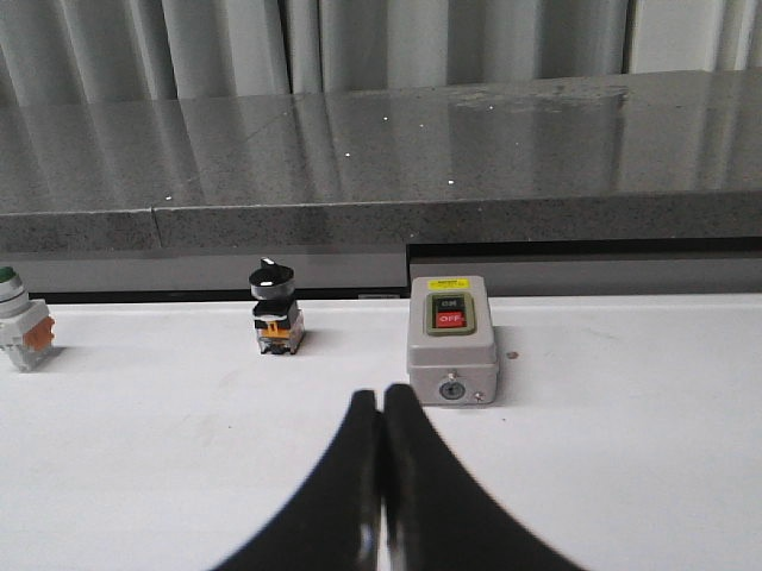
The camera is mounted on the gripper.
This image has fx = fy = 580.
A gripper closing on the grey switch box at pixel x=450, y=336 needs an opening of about 2.2in.
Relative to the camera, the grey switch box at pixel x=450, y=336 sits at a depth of 15.1in.
